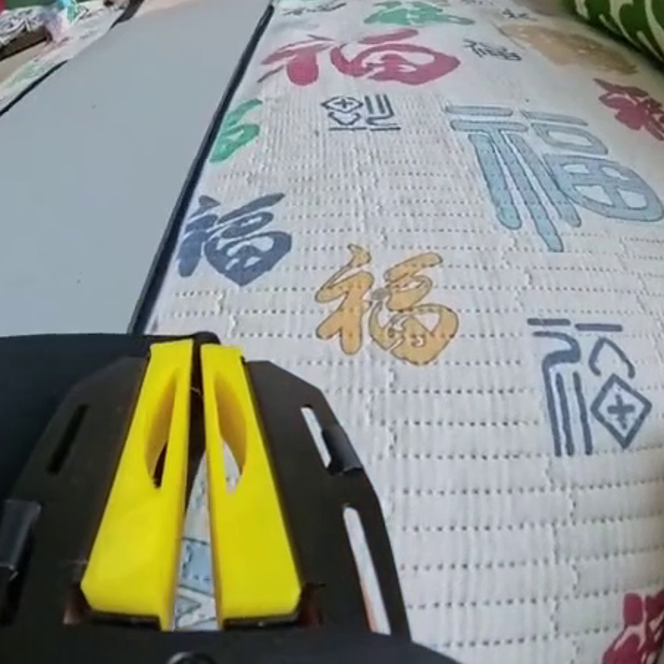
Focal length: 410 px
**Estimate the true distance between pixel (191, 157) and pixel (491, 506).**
Just about 433 millimetres.

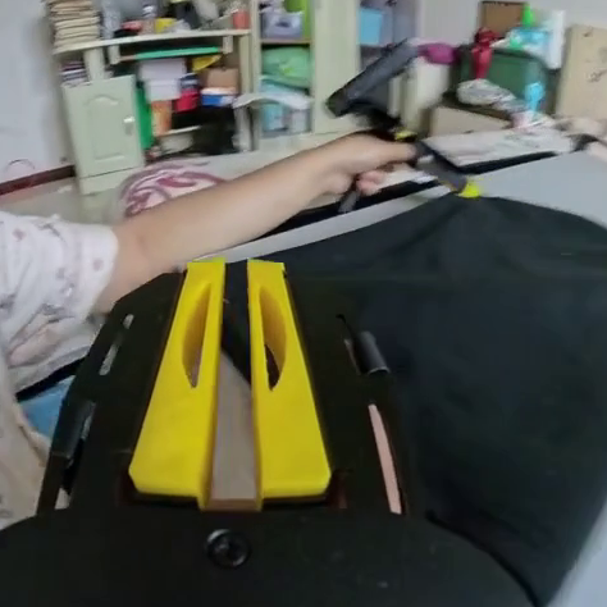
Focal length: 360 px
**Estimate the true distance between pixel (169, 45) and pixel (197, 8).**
Just about 557 millimetres.

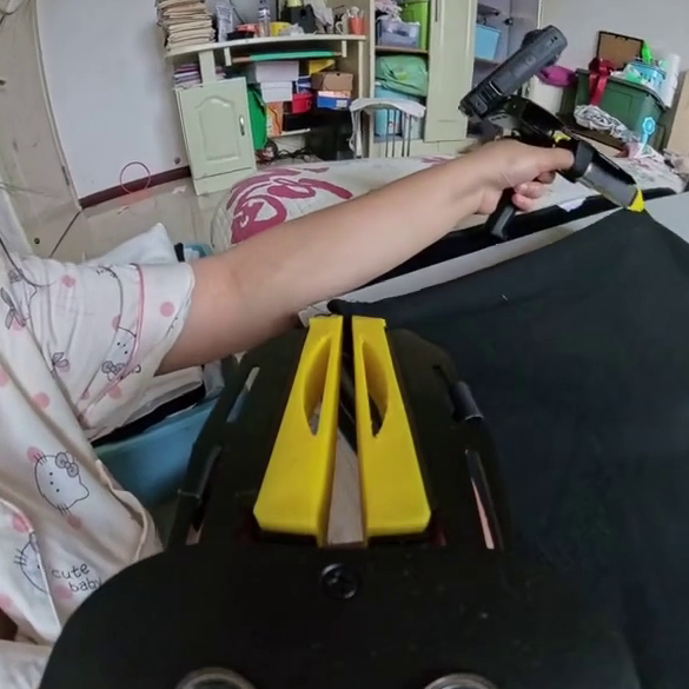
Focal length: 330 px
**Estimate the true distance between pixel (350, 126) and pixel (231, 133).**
Just about 1069 millimetres.

